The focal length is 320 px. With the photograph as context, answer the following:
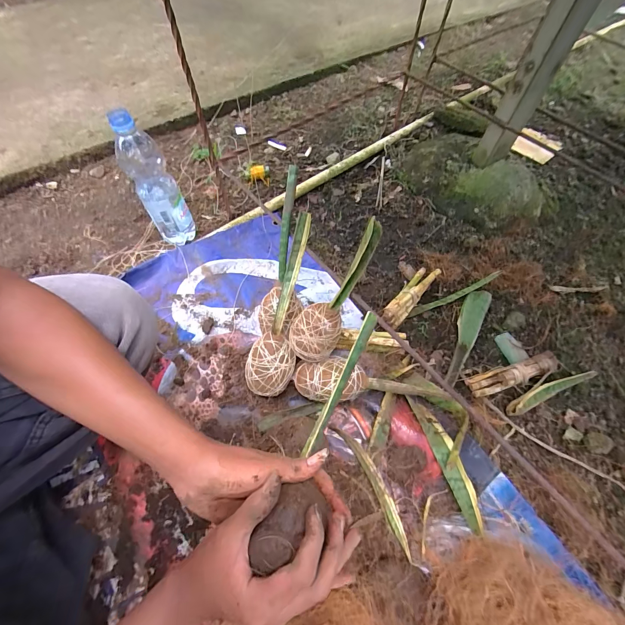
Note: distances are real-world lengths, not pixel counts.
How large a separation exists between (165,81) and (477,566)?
1.22 meters

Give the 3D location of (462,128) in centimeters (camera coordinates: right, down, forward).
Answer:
(37.9, -46.6, 80.8)

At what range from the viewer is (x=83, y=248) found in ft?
2.08

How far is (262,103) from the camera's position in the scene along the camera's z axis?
897 mm

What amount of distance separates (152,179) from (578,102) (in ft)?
4.00

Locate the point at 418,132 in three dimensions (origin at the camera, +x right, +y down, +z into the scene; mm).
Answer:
(269, -455, 807)

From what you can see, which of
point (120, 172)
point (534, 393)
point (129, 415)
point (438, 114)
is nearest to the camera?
point (129, 415)

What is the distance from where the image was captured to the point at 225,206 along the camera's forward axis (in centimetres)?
68.8

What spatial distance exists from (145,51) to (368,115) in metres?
0.76

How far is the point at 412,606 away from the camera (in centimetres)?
33.8

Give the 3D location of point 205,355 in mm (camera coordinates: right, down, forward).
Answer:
(-175, 71, 522)

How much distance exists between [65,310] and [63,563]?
29.6 cm

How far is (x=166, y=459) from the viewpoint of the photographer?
265 mm

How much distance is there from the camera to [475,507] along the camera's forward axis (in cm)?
39.7

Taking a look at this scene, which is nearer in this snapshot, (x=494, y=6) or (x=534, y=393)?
(x=534, y=393)

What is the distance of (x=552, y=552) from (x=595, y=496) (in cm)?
11.3

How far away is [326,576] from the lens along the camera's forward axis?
236 mm

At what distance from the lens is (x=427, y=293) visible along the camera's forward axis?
23.25 inches

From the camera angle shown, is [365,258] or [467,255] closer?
[365,258]

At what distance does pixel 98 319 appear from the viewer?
321mm

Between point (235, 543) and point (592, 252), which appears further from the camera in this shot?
point (592, 252)

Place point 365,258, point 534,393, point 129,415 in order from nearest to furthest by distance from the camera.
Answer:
point 129,415 → point 365,258 → point 534,393

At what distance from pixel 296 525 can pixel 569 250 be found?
0.73m
